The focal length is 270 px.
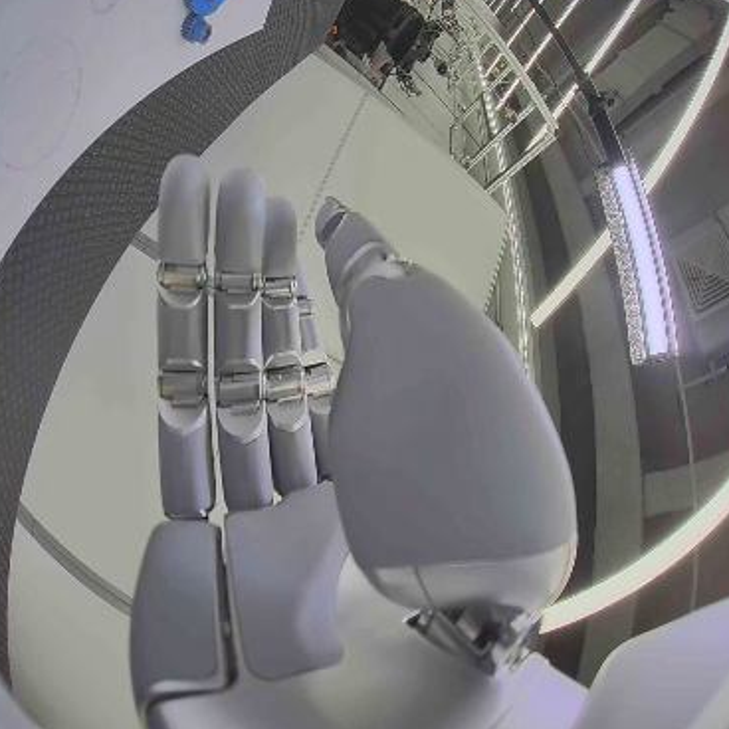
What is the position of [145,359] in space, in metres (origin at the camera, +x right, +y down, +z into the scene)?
(-0.785, 0.011, 0.775)

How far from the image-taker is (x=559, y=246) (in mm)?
2131

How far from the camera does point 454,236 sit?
1234 millimetres

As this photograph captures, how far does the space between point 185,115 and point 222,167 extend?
0.904 meters

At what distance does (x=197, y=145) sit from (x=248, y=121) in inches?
36.01

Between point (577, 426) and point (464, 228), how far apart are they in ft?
5.267

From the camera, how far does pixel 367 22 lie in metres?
1.154

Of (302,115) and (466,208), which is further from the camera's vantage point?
(466,208)

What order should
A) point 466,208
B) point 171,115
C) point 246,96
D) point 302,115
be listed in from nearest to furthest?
1. point 171,115
2. point 246,96
3. point 302,115
4. point 466,208

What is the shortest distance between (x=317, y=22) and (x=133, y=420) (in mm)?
1158

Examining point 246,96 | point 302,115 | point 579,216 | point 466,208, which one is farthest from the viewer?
point 579,216

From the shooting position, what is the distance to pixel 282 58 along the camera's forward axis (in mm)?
338

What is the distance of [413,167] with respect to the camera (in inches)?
44.62

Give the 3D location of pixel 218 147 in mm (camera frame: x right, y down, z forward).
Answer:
(-625, -719, 874)

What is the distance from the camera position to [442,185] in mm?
1183

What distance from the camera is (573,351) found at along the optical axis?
1.934 metres

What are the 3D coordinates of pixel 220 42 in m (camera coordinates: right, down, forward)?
(-0.153, -0.264, 0.169)

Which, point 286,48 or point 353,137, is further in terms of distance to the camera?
point 353,137

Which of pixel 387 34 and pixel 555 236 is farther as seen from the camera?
pixel 555 236

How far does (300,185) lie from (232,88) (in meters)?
0.831

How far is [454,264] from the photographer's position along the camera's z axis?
125.4 centimetres

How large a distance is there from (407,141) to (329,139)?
385 mm

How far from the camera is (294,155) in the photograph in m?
0.990
